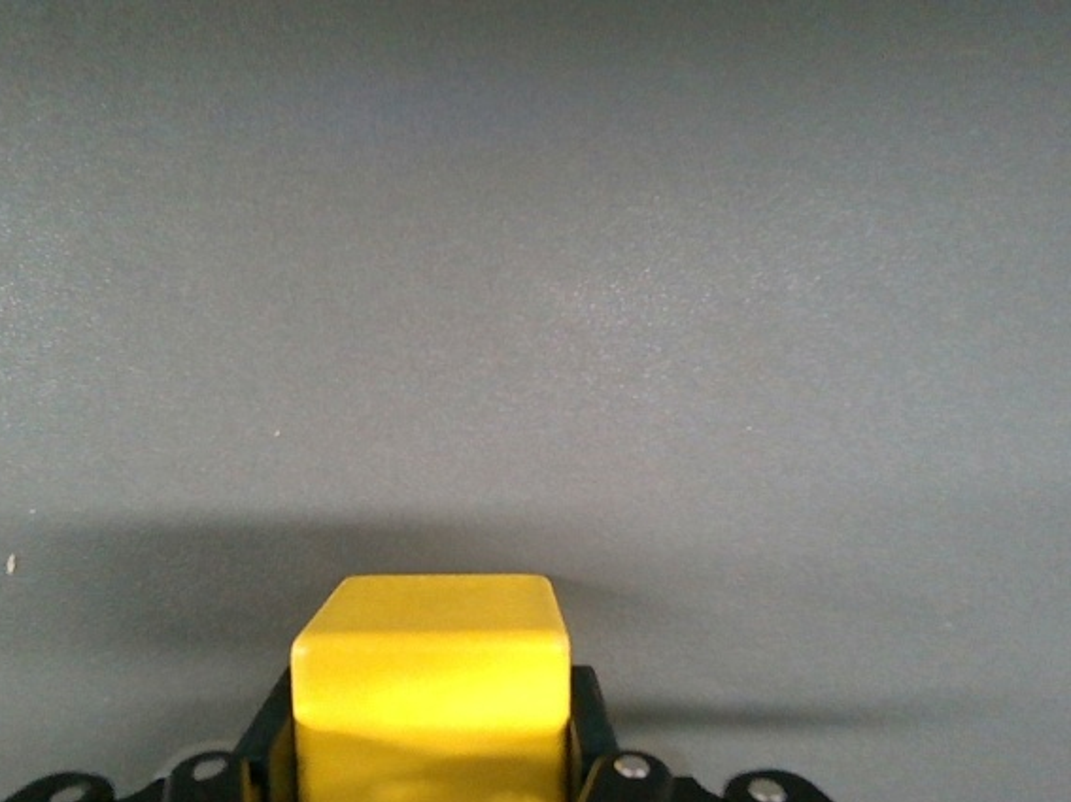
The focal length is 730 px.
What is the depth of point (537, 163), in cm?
17.0
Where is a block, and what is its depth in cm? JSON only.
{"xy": [431, 725], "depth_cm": 12.8}
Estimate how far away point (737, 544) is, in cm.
17.3
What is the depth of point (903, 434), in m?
0.172
